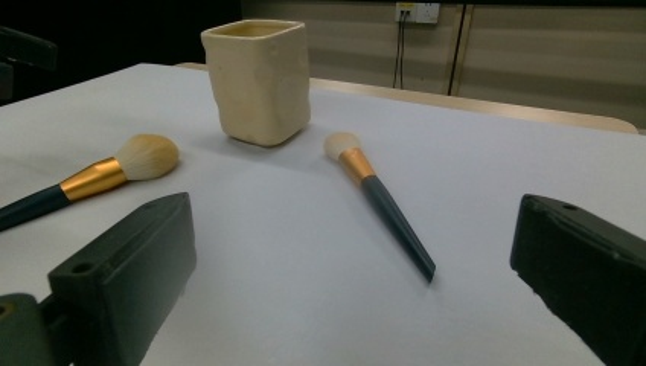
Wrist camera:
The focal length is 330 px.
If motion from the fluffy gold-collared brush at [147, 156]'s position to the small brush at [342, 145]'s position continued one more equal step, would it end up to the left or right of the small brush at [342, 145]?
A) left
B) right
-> B
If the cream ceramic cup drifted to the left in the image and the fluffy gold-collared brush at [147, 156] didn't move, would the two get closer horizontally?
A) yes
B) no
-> A
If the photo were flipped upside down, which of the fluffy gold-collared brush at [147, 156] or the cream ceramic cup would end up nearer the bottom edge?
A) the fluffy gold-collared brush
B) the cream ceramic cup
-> B
